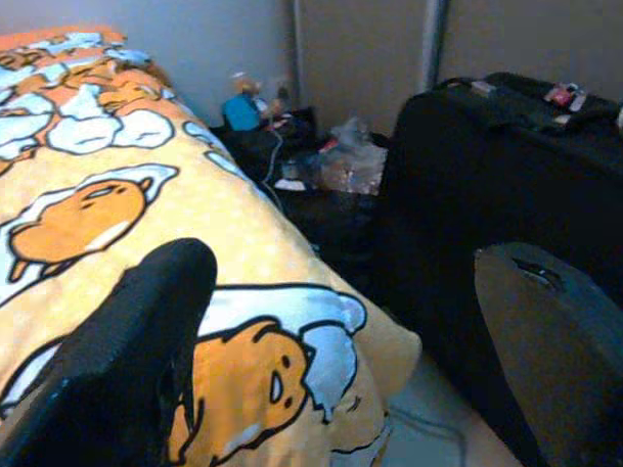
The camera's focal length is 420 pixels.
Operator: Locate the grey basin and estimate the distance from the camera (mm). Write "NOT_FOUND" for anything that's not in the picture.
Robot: NOT_FOUND
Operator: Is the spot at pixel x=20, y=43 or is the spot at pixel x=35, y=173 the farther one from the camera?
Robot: the spot at pixel x=20, y=43
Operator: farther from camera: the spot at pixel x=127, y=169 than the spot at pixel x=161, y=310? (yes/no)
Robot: yes
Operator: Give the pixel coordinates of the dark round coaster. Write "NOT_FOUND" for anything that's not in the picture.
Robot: NOT_FOUND
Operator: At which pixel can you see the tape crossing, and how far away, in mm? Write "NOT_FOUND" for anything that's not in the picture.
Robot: NOT_FOUND
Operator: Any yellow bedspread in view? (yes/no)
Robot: yes
